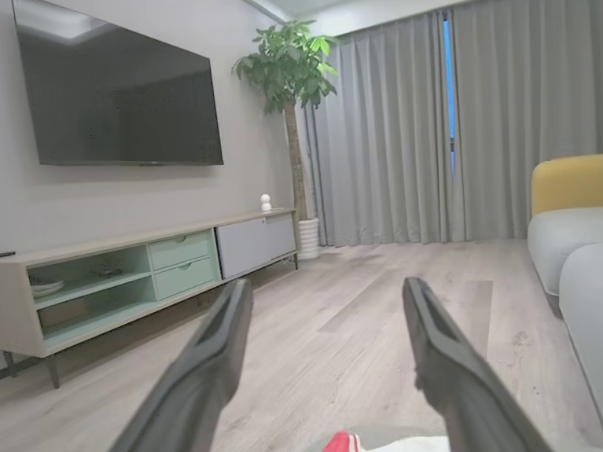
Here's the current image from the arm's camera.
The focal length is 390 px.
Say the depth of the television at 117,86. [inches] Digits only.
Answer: 84.2
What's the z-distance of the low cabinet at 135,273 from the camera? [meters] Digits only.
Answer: 1.879
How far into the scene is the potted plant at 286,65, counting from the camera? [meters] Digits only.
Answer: 3.108
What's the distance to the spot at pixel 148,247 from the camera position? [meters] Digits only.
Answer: 1.880
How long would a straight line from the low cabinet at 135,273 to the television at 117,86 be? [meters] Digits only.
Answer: 1.018
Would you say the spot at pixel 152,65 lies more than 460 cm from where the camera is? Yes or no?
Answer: No
